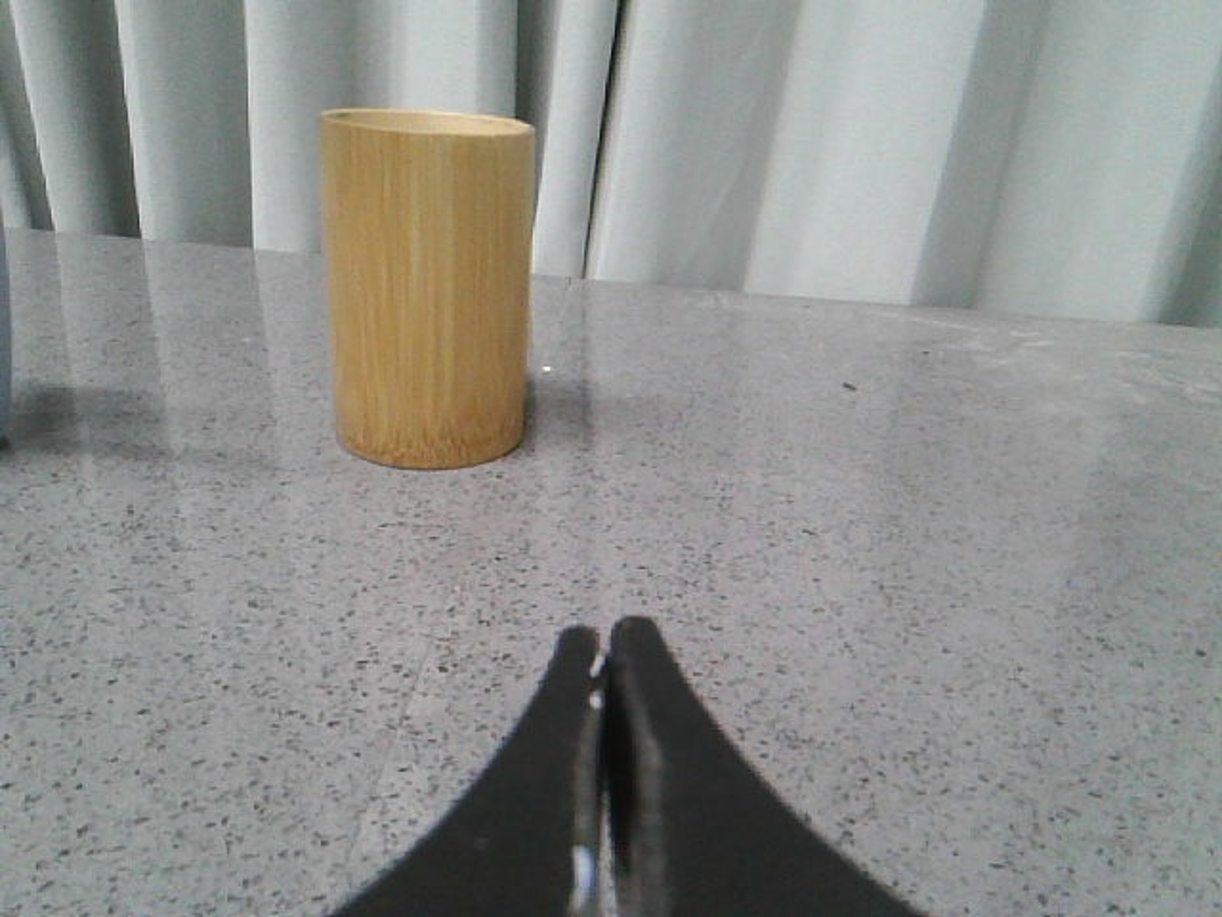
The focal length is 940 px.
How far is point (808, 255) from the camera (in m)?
0.689
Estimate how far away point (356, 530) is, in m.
0.326
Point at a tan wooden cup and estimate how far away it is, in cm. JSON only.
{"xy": [426, 190], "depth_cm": 32.7}
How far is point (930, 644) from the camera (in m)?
0.289
